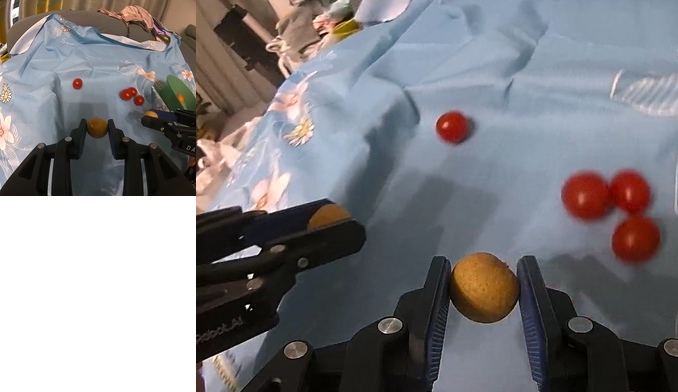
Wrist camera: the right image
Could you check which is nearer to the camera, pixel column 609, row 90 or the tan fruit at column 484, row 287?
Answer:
It's the tan fruit at column 484, row 287.
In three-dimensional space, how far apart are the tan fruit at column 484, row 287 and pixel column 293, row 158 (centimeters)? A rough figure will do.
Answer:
I get 32 centimeters.
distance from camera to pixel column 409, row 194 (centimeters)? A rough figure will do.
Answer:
About 26 centimeters.
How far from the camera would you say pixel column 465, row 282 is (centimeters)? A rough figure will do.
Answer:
11 centimeters.
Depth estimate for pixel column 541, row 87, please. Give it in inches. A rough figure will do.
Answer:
It's 9 inches away.
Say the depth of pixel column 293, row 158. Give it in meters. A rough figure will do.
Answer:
0.35 meters, roughly.
